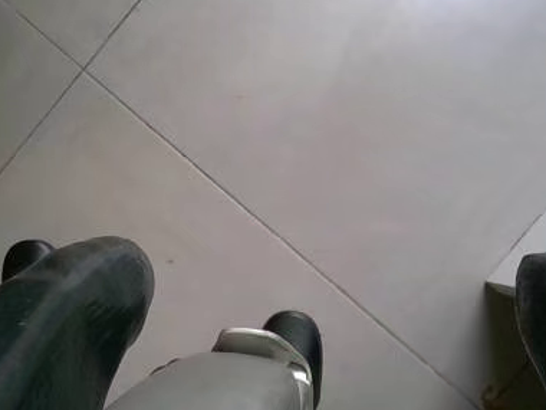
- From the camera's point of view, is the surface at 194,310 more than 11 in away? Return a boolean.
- true
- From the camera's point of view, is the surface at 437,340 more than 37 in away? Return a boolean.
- false
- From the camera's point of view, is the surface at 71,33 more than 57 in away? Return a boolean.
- false
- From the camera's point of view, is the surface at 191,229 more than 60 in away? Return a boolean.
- false
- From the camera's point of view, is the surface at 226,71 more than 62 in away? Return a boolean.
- false
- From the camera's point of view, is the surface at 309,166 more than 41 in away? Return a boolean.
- false
